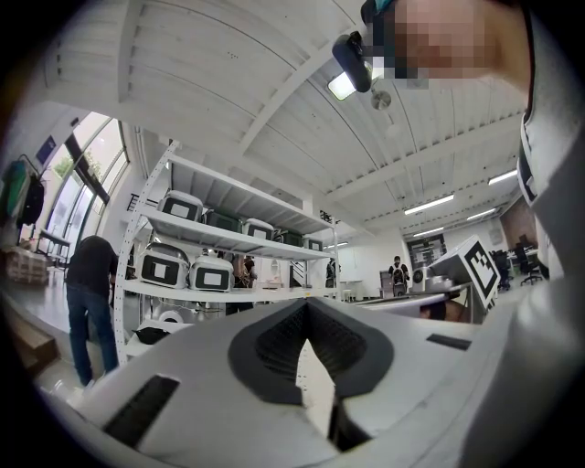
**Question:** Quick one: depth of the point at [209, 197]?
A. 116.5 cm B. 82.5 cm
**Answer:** A

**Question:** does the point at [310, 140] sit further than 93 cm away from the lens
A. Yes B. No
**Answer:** A

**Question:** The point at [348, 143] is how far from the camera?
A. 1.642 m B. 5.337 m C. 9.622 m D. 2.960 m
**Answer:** A

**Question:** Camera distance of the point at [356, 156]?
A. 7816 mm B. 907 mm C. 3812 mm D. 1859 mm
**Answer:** D

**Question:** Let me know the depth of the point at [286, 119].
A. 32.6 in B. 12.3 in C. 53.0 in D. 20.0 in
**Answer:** C

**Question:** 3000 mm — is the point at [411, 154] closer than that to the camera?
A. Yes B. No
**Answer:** A

